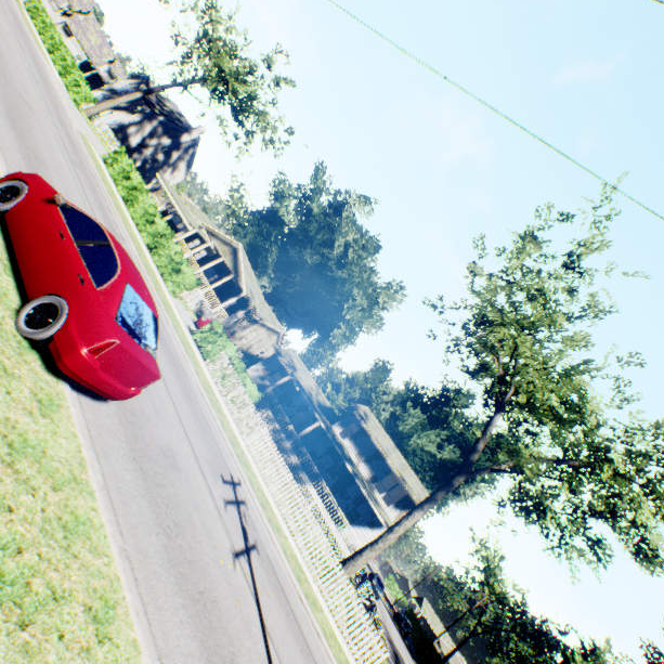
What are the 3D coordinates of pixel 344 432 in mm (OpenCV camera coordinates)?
(1282, 9978, 34245)

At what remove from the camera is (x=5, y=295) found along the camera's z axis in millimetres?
5134

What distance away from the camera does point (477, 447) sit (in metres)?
18.2

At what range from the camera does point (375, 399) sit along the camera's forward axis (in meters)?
54.2

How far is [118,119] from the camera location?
4528cm

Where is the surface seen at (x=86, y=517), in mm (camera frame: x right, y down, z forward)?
(-2965, 2234, 4139)

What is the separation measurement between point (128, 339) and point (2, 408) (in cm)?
178

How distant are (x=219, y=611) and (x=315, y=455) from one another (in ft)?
91.7

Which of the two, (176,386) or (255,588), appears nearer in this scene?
(255,588)

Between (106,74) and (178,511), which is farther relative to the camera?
(106,74)

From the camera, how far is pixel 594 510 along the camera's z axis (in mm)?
14012

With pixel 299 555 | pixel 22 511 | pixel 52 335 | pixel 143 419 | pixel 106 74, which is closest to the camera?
pixel 22 511

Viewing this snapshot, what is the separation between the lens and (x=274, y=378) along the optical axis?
120ft

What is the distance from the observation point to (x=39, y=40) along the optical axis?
3272cm

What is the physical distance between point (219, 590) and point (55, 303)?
576 centimetres

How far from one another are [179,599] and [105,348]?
3910 mm

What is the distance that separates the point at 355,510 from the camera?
31.0 m

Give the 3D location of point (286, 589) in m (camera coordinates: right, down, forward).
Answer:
(-1.36, 7.70, 10.28)

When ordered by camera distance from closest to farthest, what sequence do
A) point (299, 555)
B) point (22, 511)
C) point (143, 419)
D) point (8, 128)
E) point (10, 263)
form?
point (22, 511) < point (10, 263) < point (143, 419) < point (8, 128) < point (299, 555)

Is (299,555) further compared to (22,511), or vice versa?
(299,555)

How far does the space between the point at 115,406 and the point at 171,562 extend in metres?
3.00

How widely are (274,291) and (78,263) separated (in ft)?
235

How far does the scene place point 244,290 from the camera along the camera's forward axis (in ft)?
105
